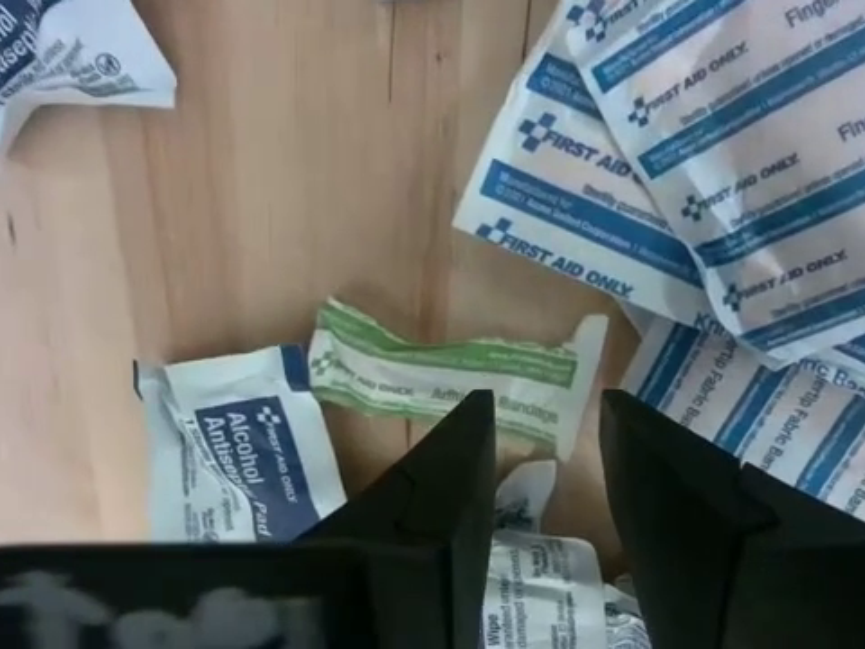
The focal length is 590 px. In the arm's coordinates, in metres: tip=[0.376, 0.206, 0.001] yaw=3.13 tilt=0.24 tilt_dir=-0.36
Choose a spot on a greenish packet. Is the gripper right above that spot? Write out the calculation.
Greenish packet: at (446, 368)
Where the gripper would land: (566, 411)
Offset right in the picture: about -0.024 m
Offset up in the picture: about 0.008 m
Picture right, in the arm's axes = (cos(yaw), sin(yaw)) = (cos(3.13), sin(3.13)) = (-1.000, 0.012)
Picture up, in the arm's axes = (-sin(yaw), cos(yaw)) = (-0.012, -1.000)
Move = offset right * picture right + offset up * picture up = -0.024 * (-1.000, 0.012) + 0.008 * (-0.012, -1.000) = (0.024, -0.008) m
Target = tip + move = (0.376, 0.206) + (0.024, -0.008) = (0.400, 0.198) m
Length of the move = sqrt(0.024^2 + (-0.008)^2) = 0.025 m
Lined up (within 0.02 m)? 0.025 >= 0.02, so no
